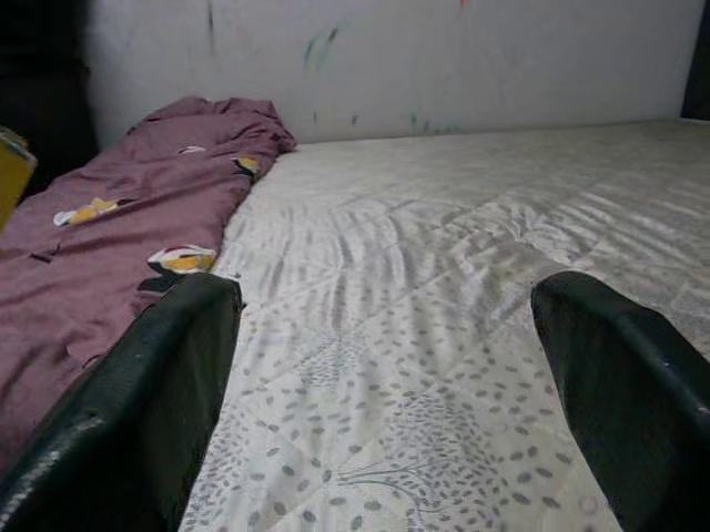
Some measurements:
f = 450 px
<question>depth of pixel (176,183)
[millimeters] Number only.</question>
<answer>818</answer>
<question>closer one? pixel (302,314) / pixel (596,402)</question>
<answer>pixel (596,402)</answer>
<question>What's the as-the-crow-flies distance from pixel (262,480) to pixel (176,183) in millimeters? Number only.</question>
<answer>685</answer>
